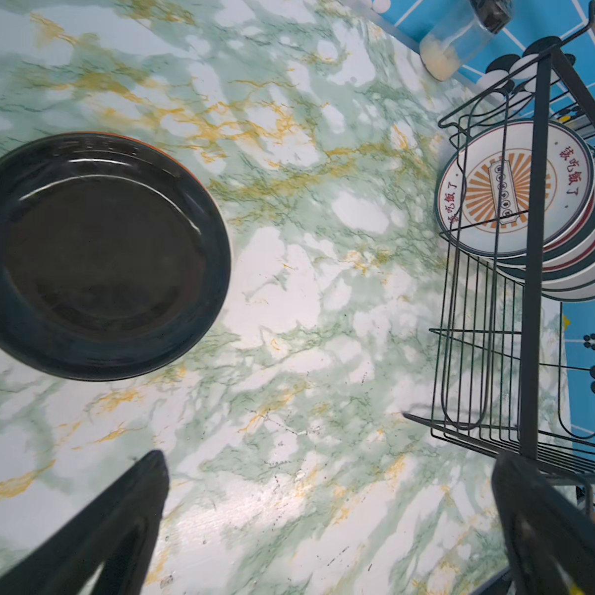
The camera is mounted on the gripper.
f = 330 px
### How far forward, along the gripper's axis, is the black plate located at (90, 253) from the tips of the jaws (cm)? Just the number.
15

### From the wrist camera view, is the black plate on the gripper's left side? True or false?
true

